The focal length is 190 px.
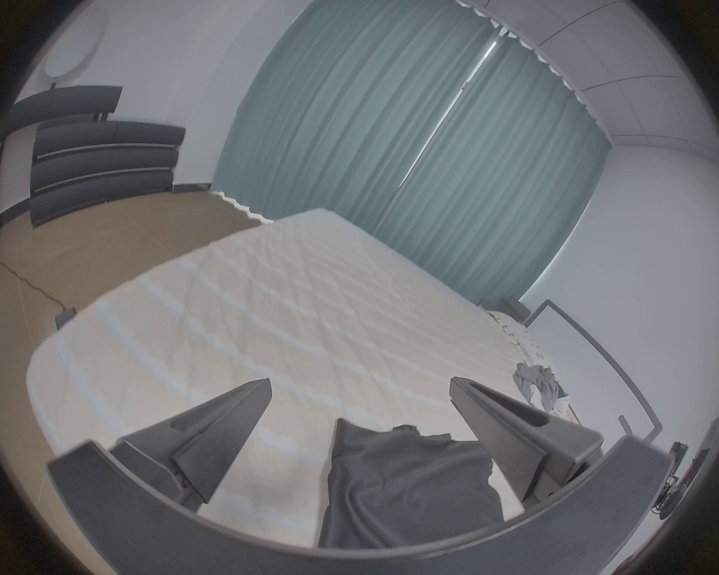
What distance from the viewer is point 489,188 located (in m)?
1.31

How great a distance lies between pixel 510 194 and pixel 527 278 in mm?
880

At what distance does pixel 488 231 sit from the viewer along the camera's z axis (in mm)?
1464

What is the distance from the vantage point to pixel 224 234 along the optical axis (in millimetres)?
1183

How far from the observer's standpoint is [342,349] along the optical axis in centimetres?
33.8

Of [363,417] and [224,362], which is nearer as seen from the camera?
[224,362]

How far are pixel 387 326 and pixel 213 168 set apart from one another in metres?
2.16

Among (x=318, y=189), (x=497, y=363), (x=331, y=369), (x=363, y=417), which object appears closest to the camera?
(x=363, y=417)

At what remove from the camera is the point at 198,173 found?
1.31 metres

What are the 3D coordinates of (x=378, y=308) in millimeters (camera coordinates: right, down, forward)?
(56, 59, 532)

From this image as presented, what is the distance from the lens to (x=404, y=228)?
155.9cm

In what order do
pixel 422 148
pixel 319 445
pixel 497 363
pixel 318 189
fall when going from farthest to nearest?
pixel 318 189, pixel 422 148, pixel 497 363, pixel 319 445

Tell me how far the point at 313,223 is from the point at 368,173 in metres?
0.88

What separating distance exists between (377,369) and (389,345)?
0.299 feet

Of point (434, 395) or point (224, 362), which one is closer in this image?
point (224, 362)

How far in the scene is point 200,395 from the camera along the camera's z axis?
0.15 metres

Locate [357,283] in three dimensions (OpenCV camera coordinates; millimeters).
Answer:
(-2, -10, 586)

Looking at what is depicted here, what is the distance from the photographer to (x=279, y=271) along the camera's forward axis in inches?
16.38

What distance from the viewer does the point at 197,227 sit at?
1.04 m

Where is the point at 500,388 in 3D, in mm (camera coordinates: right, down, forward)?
(496, 352, 534)

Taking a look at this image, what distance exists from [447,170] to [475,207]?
15.09 inches

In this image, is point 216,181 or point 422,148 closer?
point 422,148

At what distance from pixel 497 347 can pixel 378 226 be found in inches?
48.64
